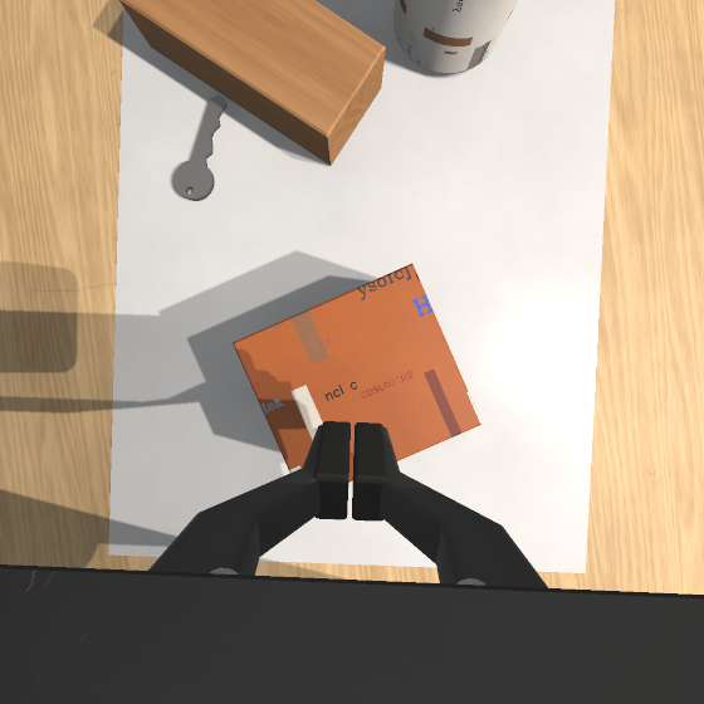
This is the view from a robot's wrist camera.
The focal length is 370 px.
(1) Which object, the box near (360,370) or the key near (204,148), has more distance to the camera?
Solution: The key.
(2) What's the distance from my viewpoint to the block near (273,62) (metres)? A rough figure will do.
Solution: 0.16 m.
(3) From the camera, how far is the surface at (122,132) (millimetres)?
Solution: 183 mm.
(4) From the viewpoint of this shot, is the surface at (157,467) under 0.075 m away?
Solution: No.
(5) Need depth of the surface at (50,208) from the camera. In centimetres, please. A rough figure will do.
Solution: 18 cm.
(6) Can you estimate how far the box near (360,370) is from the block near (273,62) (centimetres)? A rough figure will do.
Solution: 14 cm.
